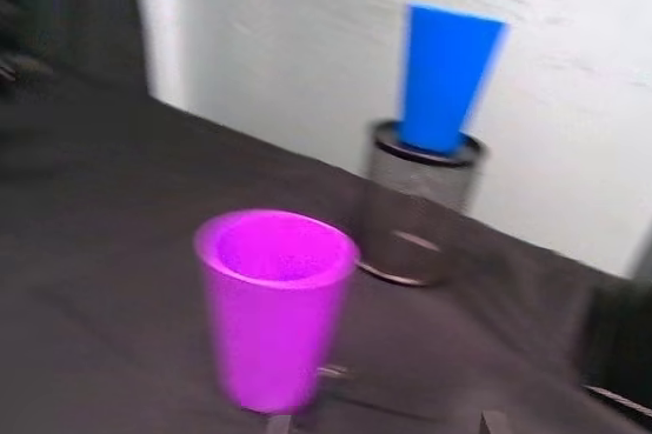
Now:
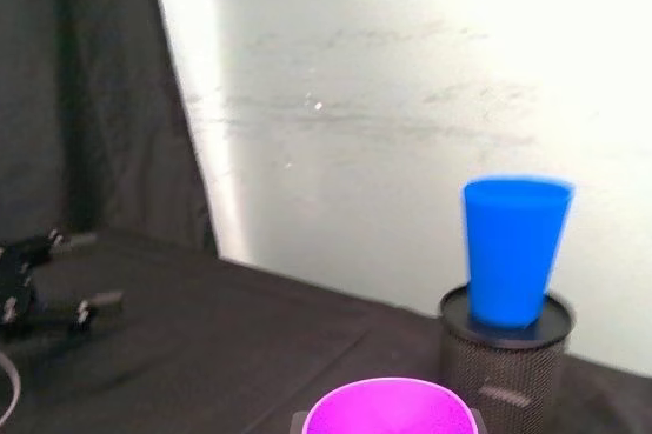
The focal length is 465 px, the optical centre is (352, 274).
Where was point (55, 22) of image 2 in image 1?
out of view
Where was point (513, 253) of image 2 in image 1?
[445, 69]
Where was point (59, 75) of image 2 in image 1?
out of view
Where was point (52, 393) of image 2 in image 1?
out of view
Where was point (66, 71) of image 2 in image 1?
out of view
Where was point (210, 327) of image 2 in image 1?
[140, 150]
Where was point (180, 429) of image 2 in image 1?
[100, 219]
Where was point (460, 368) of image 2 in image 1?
[379, 182]
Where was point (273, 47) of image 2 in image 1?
out of view
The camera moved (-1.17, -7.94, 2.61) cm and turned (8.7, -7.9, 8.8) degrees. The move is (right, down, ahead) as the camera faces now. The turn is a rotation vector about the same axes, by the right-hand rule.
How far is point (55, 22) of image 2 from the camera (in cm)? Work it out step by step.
In image 1: out of view, so can't triangulate
Estimated depth ≈ 71.5 cm
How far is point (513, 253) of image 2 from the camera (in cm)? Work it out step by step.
In image 1: (445, 69)
Lens distortion: small
Corrected for the turn = (445, 69) rotated by (-8.7, 7.9, -8.8) degrees = (480, 127)
Shift in y = 127 - 253 = -126 px
Pixels from centre = 127 - 274 = -147 px
Depth = (focal length × move down - pixels from centre × move ahead) / shift = (465 × (-7.94) - (-147) × 2.61) / (-126) = (-3692.1 - (-383.67)) / (-126) = -3308.43 / (-126) = 26.3 cm
